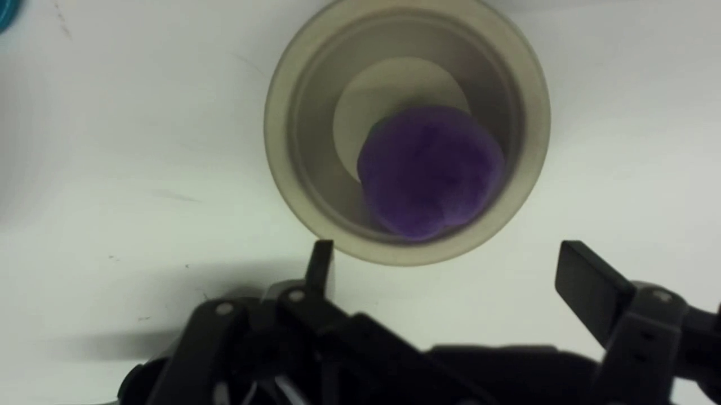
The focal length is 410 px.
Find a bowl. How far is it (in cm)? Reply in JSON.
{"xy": [388, 85], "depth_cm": 25.6}
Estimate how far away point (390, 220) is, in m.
0.197
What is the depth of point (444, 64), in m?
0.247
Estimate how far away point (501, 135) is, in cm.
23.7
